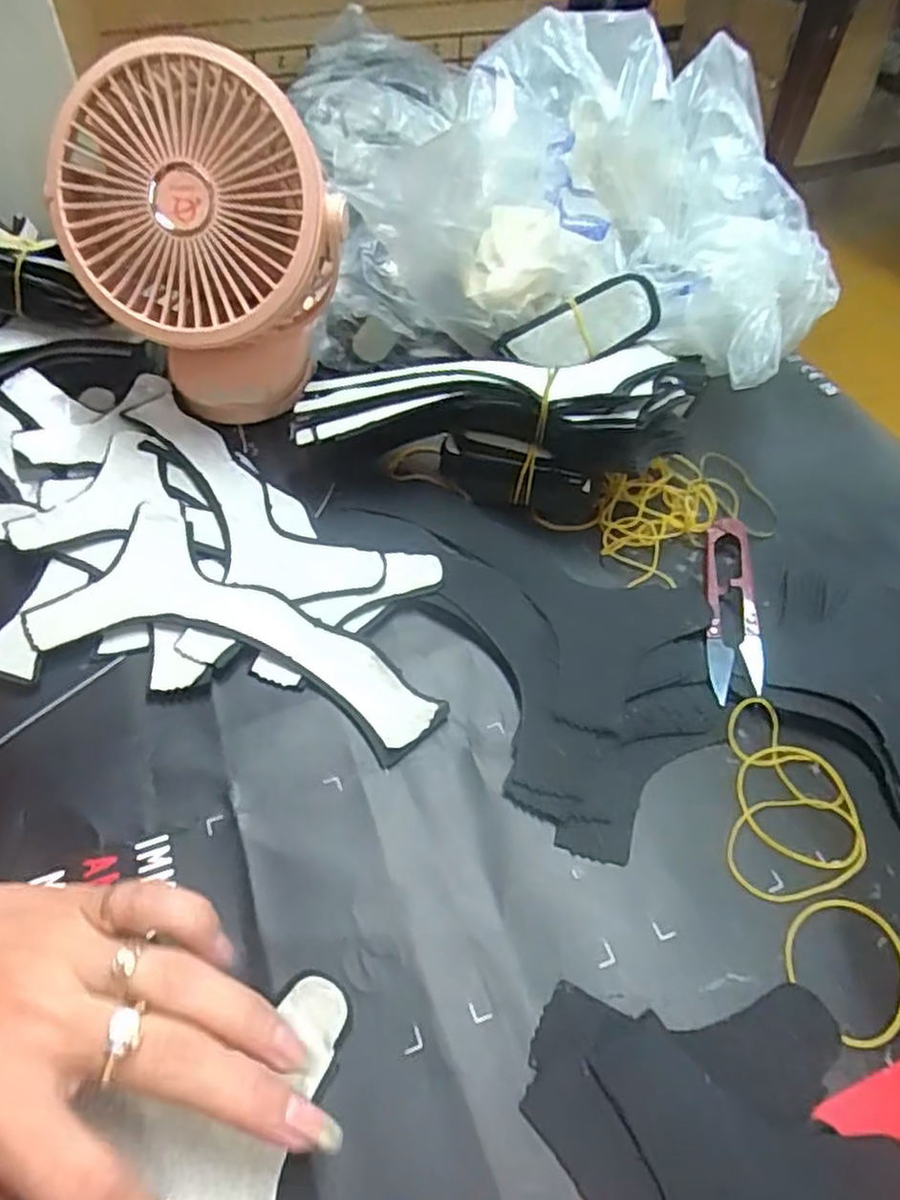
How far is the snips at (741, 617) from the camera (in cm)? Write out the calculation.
Edges: (734, 518), (756, 696)
True span ≈ 8.3 cm
Span in pixels = √((756 − 734)² + (696 − 518)²) = 179 px
Focal length ≈ 730 px
Depth = focal length × true span / span in pixels = 730 × 8.3 / 179 = 33.8 cm
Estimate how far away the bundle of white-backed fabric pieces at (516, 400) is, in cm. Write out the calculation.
Edges: (293, 442), (660, 320)
True span ≈ 19.4 cm
Span in pixels = √((660 − 293)² + (442 − 320)²) = 387 px
Depth = focal length × true span / span in pixels = 730 × 19.4 / 387 = 36.6 cm
